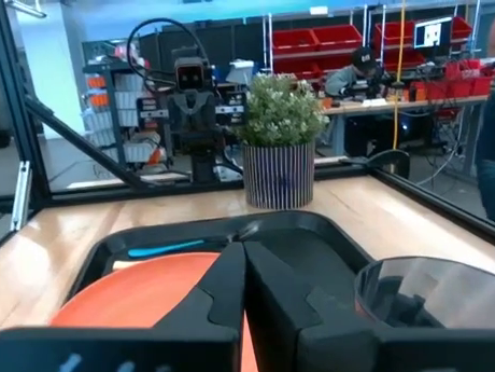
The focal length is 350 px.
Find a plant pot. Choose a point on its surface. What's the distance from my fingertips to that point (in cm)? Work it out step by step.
Where the fingertips would meet: pixel (241, 254), depth ≈ 10.9 cm
Plant pot: pixel (278, 166), depth ≈ 57.6 cm
Ahead = object depth − fingertip depth = 57.6 − 10.9 = 46.7 cm
Right of the fingertips ≈ 10.6 cm
Down from the fingertips ≈ -6.6 cm
Distance = √(ahead² + right² + down²) = √(46.7² + 10.6² + (-6.6)²) = 48.3 cm
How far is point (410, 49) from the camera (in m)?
3.441
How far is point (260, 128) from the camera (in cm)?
55.2
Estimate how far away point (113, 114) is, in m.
2.624
